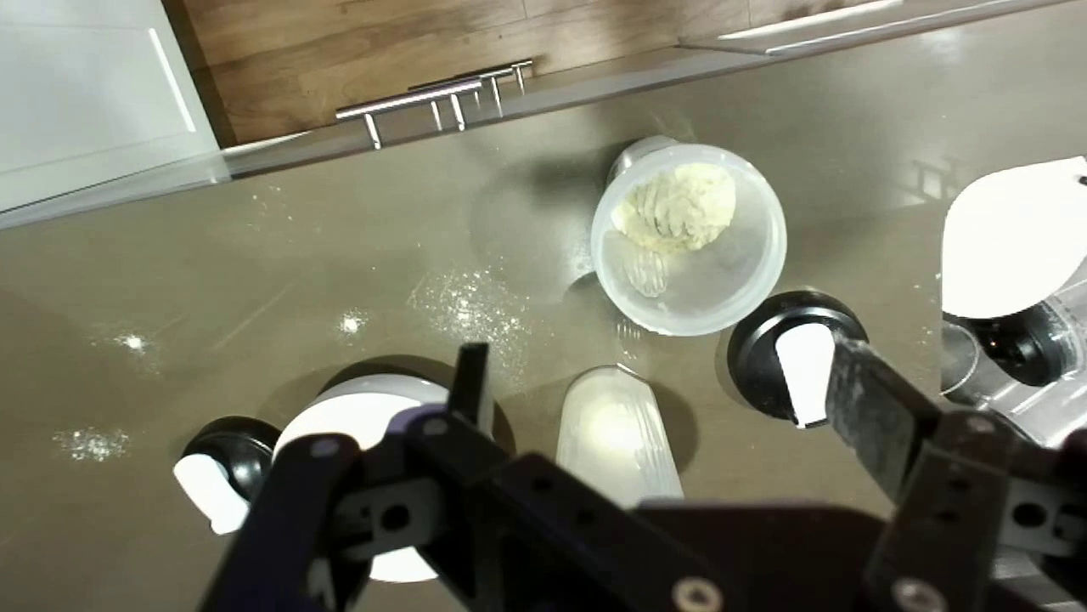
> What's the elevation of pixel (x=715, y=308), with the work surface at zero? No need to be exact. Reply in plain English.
It's 117 millimetres up.
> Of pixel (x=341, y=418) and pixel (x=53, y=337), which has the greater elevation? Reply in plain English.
Pixel (x=341, y=418) is higher.
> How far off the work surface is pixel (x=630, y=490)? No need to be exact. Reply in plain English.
It's 141 millimetres up.
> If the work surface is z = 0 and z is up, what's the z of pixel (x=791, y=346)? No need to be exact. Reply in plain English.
Its height is 40 millimetres.
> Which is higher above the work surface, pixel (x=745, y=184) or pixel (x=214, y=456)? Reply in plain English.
Pixel (x=745, y=184) is higher.
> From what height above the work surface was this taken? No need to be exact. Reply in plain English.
It's 418 millimetres up.
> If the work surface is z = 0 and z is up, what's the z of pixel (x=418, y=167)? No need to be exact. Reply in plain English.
Its height is 0 millimetres.
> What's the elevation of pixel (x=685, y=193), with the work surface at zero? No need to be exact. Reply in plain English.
Its height is 108 millimetres.
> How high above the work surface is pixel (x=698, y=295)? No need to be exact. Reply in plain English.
Its height is 103 millimetres.
